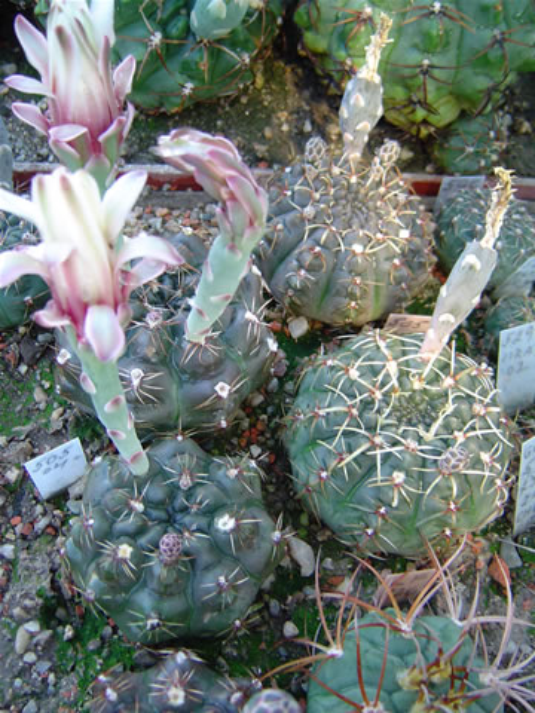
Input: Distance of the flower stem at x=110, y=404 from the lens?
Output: 0.244 m
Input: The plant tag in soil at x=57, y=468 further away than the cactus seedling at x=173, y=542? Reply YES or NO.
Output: YES
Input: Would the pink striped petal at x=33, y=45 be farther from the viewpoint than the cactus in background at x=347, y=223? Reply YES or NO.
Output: NO
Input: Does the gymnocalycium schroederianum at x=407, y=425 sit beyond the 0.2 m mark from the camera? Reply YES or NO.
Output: YES
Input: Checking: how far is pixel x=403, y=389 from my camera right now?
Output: 0.304 m
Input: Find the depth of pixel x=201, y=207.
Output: 0.432 m
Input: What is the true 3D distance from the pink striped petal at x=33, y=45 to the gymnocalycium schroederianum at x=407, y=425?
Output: 0.142 m
